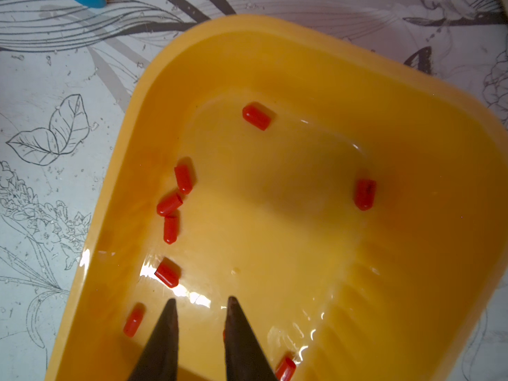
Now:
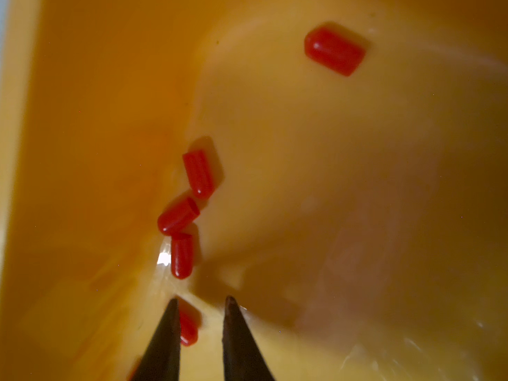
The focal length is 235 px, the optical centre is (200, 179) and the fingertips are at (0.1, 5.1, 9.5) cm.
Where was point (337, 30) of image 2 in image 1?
[259, 107]
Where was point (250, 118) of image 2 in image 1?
[213, 148]
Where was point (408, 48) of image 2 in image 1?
[292, 119]
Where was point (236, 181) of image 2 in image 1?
[204, 184]
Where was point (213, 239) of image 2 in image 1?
[189, 220]
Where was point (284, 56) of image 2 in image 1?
[231, 117]
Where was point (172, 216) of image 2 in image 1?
[166, 204]
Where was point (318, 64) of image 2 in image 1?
[248, 122]
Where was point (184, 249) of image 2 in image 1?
[171, 225]
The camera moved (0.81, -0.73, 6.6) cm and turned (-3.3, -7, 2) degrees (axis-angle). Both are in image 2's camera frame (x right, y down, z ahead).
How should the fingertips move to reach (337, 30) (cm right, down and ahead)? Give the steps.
Match in image 1: (259, 107)
Lens distortion: small
With the camera's turn undone = (259, 107) rotated by (3.3, 7, -2) degrees = (289, 86)
Disparity in y = 86 - 30 = 56 px
Pixels from centre = 86 - 179 = -93 px
Depth = (focal length × move down - pixels from centre × move ahead) / disparity = (235 × (-0.73) - (-93) × 6.6) / 56 = (-171.55 - (-613.8)) / 56 = 442.25 / 56 = 7.9 cm
Right of the camera ≈ 4.6 cm
Down from the camera ≈ -4.7 cm
From the fingertips = (right, down, depth) - fingertips = (4.6, -4.7, 7.9) - (0.1, 5.1, 9.5) = (4.5, -9.8, -1.6) cm
If I closed now, would that point be between the fingertips? no
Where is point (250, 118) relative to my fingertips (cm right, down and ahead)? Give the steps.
Match in image 1: (213, 148)
Lens distortion: small
With the camera's turn undone = (213, 148) rotated by (3.3, 7, -2) degrees = (241, 133)
Disparity in y = 133 - 118 = 15 px
Pixels from centre = 133 - 179 = -46 px
Depth = (focal length × move down - pixels from centre × move ahead) / disparity = (235 × (-0.73) - (-46) × 6.6) / 15 = (-171.55 - (-303.6)) / 15 = 132.05 / 15 = 8.8 cm
Right of the camera ≈ 1.9 cm
Down from the camera ≈ -2.1 cm
From the fingertips = (right, down, depth) - fingertips = (1.9, -2.1, 8.8) - (0.1, 5.1, 9.5) = (1.8, -7.2, -0.7) cm
If I closed now, would that point be between the fingertips? no
